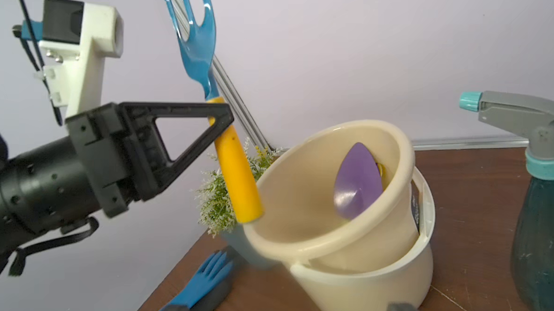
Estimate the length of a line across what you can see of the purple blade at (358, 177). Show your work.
Real size ≈ 7.7 cm
Edges: (333, 201), (375, 162)
Apparent size = √((375 − 333)² + (201 − 162)²) = 57 px
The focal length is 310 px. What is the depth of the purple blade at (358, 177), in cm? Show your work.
Depth = focal length × real size / apparent size = 310 × 7.7 / 57 = 41.9 cm
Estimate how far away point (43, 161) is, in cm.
21.8
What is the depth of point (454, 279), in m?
0.397
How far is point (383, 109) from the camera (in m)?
0.647
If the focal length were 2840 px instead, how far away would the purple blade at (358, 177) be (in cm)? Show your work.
Depth = focal length × real size / apparent size = 2840 × 7.7 / 57 = 383.6 cm
